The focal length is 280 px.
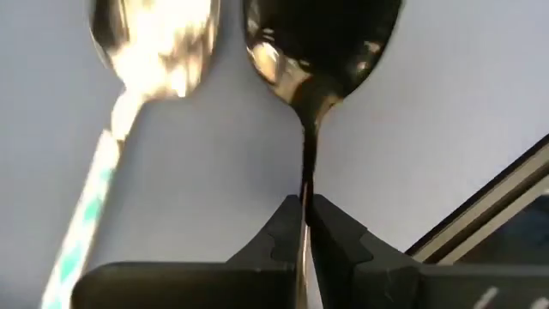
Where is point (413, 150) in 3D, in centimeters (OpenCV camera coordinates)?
(5.4, -0.3, 10.9)

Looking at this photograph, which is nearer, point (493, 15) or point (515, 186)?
point (493, 15)

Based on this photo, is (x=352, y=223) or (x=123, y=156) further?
(x=123, y=156)

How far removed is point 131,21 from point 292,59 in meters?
0.05

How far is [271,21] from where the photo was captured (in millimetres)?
81

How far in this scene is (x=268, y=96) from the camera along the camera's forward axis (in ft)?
0.32

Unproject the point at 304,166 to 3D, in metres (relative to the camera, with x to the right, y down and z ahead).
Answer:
(0.010, 0.004, 0.105)

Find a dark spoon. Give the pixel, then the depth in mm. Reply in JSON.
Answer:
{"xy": [320, 34], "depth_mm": 82}

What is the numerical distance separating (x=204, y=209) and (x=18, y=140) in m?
0.07

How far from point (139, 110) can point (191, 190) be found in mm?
36

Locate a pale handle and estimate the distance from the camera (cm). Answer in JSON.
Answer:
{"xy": [90, 202], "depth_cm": 10.9}

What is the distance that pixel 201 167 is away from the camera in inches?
4.22

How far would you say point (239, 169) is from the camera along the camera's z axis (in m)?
0.11

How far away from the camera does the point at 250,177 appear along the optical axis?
109mm

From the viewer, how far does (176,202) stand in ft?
0.37

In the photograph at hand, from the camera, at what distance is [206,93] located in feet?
0.32

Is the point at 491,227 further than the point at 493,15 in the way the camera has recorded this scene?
Yes

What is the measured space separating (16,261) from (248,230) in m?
0.10

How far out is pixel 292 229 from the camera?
0.245 feet
